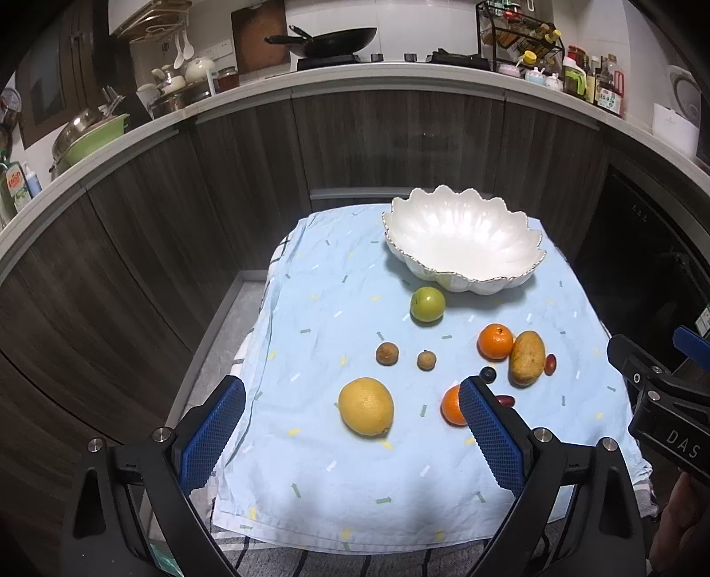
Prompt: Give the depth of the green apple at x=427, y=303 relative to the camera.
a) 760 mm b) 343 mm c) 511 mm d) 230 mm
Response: b

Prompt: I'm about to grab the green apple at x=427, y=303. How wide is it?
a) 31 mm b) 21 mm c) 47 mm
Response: c

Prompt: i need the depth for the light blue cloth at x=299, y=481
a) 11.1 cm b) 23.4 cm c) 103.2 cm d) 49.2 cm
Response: b

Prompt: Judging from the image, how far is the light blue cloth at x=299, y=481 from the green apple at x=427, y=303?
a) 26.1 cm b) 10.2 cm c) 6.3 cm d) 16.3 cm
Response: a

